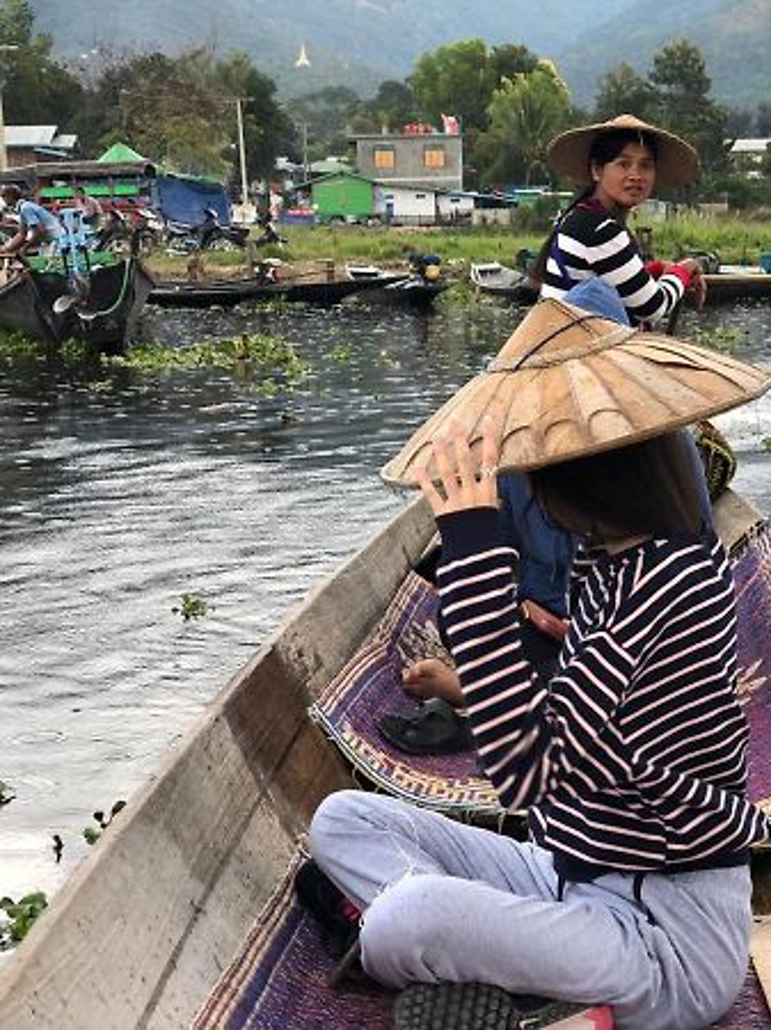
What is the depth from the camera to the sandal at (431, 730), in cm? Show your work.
Edge pixels: (379, 733), (468, 724)
Physical size parallel to the image plane ~ 25.0 cm
Size in the image = sqrt((468 - 379)**2 + (733 - 724)**2) = 89 px
Focal length ~ 1500 px
Distance = focal length * physical size / size in the image = 1500 * 25.0 / 89 = 421.3 cm
